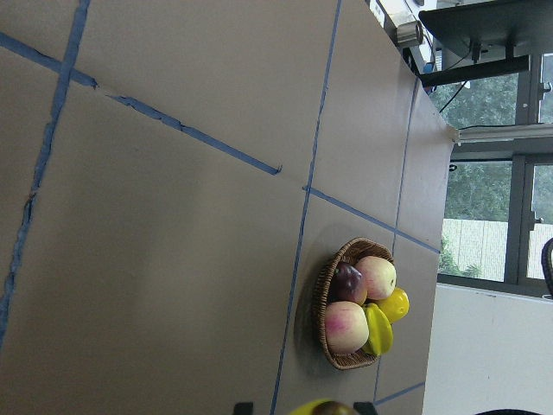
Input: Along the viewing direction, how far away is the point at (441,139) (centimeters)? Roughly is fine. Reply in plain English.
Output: Looks like 123 centimetres.
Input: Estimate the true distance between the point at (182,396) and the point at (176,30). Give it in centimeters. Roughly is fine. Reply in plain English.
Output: Around 40 centimetres, point to point.
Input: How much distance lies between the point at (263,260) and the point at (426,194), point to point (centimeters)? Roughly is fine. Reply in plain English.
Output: Around 73 centimetres.
